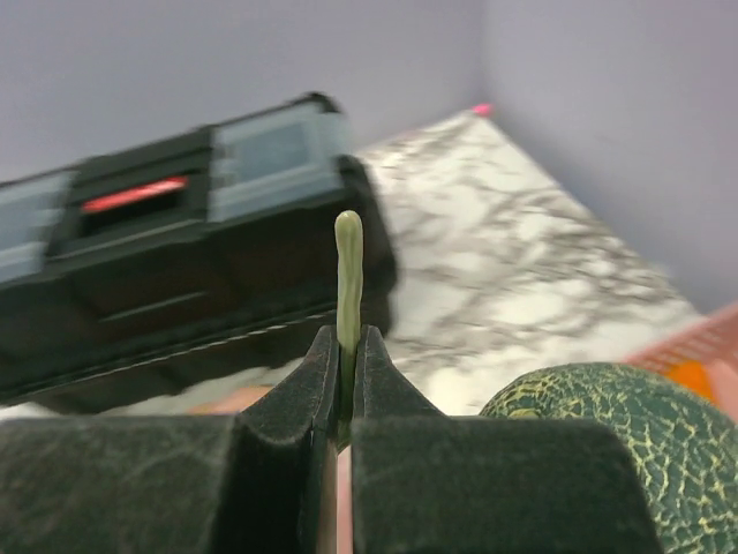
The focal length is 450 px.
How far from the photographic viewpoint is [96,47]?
517mm

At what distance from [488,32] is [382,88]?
0.582 ft

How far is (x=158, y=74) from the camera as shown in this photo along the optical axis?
0.558m

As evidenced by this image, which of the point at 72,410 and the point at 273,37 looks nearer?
the point at 72,410

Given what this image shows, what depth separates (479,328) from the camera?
0.488m

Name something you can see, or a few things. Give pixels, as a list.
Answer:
- green melon (678, 450)

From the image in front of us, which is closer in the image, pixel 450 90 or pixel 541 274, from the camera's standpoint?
pixel 541 274

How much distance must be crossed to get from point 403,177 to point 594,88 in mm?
272

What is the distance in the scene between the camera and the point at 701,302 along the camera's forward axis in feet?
1.583

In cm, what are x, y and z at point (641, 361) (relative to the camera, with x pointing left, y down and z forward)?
(-21.7, 6.6, 36.1)

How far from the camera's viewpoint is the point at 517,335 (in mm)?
475

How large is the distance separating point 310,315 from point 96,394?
0.833 feet

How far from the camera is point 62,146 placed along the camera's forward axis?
22.69 inches

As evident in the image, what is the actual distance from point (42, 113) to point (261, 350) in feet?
1.327

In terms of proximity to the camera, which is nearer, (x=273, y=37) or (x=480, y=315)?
(x=480, y=315)

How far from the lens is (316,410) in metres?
0.082

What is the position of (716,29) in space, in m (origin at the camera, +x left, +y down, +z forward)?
(-0.279, -0.202, 0.363)

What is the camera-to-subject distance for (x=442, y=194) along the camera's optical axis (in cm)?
63.4
